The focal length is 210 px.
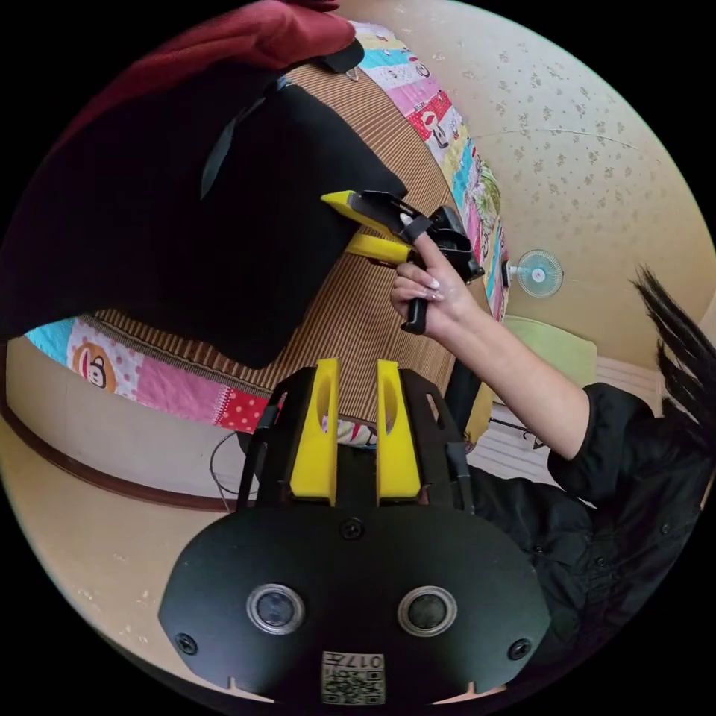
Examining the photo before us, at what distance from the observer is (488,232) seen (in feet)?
3.182

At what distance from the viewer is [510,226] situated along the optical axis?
1144mm

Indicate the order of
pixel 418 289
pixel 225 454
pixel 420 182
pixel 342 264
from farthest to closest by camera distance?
pixel 225 454, pixel 420 182, pixel 342 264, pixel 418 289

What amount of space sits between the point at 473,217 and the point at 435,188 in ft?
1.547

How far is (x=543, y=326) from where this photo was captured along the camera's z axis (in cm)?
177.8

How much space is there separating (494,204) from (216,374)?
1.506 metres

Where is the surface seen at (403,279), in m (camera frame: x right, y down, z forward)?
(0.050, -0.099, 0.228)

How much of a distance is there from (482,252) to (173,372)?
4.242ft

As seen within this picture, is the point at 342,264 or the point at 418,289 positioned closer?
the point at 418,289

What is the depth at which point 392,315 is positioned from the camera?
45.5 cm

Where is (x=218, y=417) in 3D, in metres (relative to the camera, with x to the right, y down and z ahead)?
(-0.186, 0.069, 0.236)

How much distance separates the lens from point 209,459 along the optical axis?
2.401 ft

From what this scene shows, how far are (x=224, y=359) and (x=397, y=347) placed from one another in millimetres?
359

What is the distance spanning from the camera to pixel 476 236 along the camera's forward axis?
852 millimetres

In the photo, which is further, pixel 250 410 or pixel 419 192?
pixel 419 192

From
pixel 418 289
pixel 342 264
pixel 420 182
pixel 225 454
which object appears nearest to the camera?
pixel 418 289

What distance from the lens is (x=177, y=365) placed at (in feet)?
0.608

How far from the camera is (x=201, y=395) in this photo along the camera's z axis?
0.212 meters

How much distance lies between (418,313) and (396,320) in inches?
9.61

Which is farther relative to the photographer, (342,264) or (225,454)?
(225,454)

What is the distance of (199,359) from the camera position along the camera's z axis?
203mm

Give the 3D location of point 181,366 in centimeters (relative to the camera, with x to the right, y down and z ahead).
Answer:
(-20.4, 0.2, 18.9)

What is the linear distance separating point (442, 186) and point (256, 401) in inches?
32.87
